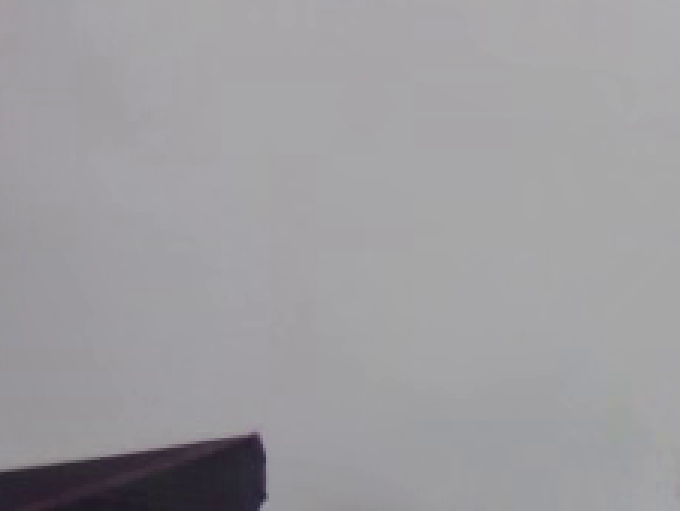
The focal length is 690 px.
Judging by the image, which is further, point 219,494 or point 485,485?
point 485,485

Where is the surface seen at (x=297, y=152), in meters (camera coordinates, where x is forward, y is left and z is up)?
(0.236, 0.015, 0.035)

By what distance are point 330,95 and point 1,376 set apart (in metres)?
0.174

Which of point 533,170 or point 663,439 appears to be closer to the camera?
point 663,439

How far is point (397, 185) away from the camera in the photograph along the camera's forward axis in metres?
0.225

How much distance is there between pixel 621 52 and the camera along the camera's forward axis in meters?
0.212

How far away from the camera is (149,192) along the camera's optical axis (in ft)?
0.819

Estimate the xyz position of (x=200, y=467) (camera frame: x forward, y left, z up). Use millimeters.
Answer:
(87, 19, -27)

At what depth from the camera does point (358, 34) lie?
9.36 inches

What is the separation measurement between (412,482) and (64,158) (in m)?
0.182

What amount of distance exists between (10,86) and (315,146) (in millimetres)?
154

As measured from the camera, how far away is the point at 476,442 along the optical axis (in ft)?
0.677

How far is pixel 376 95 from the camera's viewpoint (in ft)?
0.761

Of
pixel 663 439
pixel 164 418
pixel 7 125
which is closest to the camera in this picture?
pixel 663 439

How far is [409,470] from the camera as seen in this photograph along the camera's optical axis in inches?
8.28

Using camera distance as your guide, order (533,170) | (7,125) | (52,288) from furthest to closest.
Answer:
(7,125)
(52,288)
(533,170)

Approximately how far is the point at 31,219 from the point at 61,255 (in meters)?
0.024

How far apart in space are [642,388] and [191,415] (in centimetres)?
15.1

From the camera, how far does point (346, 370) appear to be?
0.220 m

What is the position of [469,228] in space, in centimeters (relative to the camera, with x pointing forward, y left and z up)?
(21.7, -4.1, 0.9)

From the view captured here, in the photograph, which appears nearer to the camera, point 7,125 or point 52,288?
point 52,288

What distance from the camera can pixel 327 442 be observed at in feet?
0.717

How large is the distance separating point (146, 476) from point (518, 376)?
15.3 centimetres
